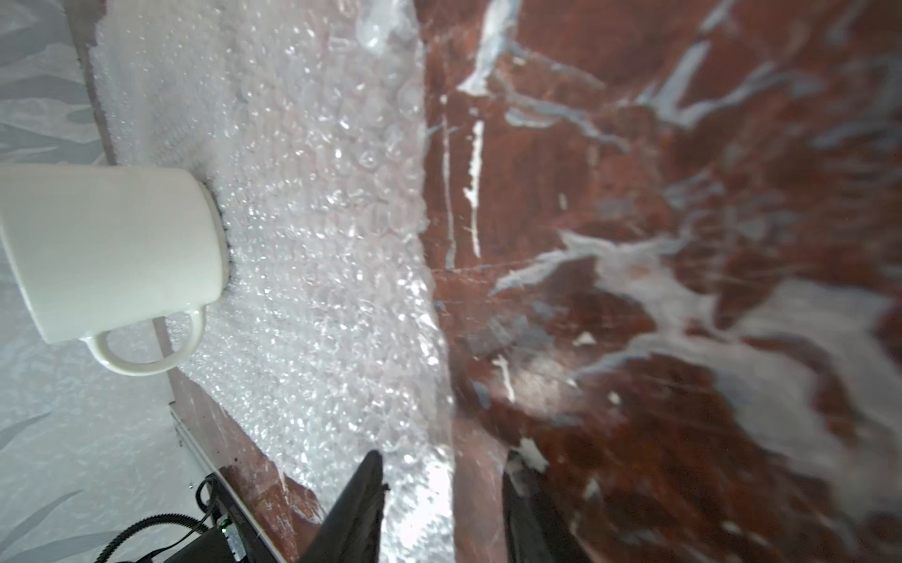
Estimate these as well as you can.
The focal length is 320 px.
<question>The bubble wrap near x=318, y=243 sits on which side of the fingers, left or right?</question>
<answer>left</answer>
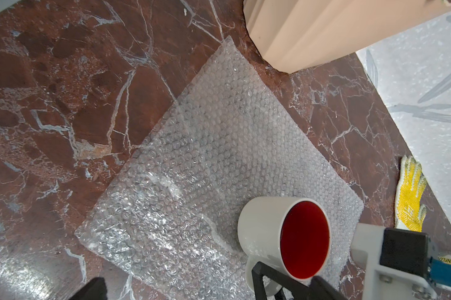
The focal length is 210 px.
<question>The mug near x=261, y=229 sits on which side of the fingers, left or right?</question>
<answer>right</answer>
